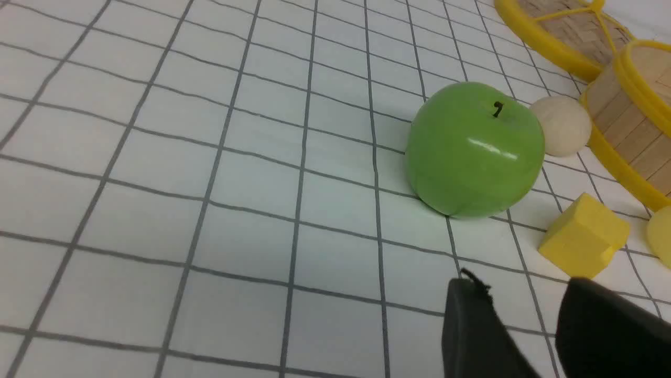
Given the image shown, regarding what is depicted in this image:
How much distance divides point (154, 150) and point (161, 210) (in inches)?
1.55

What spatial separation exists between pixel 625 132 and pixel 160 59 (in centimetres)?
35.4

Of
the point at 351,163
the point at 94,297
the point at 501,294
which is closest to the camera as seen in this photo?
the point at 94,297

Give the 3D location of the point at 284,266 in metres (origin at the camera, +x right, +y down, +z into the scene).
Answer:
(-0.025, 0.034, 0.222)

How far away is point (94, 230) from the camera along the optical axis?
20.3cm

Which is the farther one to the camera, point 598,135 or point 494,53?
point 494,53

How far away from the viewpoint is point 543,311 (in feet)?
0.847

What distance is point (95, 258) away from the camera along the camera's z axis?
19.5 cm

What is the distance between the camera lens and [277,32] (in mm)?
363

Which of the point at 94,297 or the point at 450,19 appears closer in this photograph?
the point at 94,297

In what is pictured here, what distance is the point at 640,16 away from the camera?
2.332 ft

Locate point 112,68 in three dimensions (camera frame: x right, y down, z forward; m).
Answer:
(-0.130, -0.073, 0.275)

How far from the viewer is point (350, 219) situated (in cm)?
25.6

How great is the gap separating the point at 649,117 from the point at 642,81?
3.2 centimetres

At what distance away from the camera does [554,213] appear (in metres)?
0.325

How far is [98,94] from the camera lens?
0.257 m

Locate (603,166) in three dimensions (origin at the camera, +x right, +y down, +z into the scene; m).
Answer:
(0.219, -0.023, 0.394)

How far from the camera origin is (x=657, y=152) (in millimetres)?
363

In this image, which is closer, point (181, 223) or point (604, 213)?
point (181, 223)

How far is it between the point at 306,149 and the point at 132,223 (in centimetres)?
11.0

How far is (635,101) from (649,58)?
5.34 inches

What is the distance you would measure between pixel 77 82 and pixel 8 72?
3.3 cm

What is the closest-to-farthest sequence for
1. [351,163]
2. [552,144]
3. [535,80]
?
1. [351,163]
2. [552,144]
3. [535,80]
